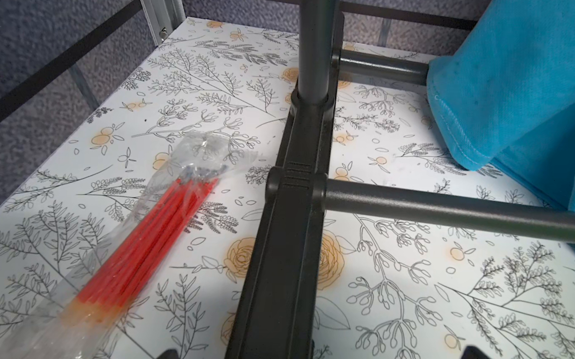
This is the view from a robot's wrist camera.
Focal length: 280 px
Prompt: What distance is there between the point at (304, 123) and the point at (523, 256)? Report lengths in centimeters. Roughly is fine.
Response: 17 cm

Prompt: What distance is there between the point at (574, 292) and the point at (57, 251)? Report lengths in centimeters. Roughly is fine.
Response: 32 cm

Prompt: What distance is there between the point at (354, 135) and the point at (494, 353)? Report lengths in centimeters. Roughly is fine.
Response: 18 cm

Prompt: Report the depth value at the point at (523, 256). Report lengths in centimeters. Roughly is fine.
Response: 17 cm

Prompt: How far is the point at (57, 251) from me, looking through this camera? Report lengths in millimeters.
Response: 185 mm

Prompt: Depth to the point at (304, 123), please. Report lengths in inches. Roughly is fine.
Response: 8 in

